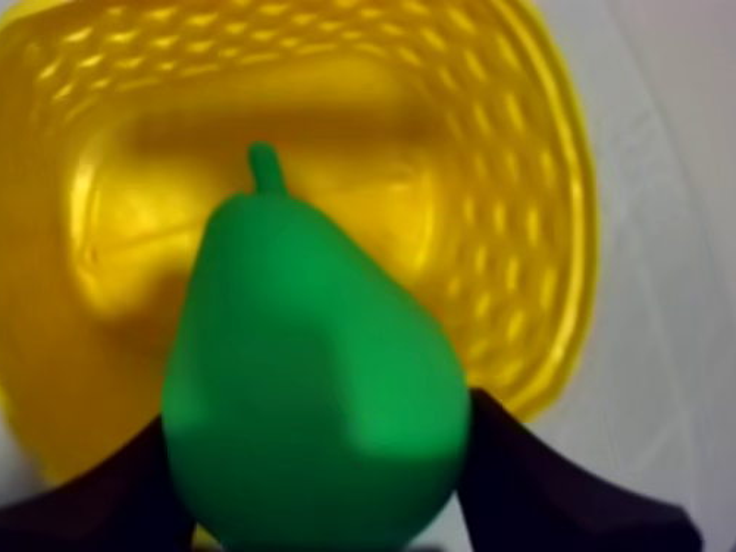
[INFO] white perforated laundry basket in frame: No.
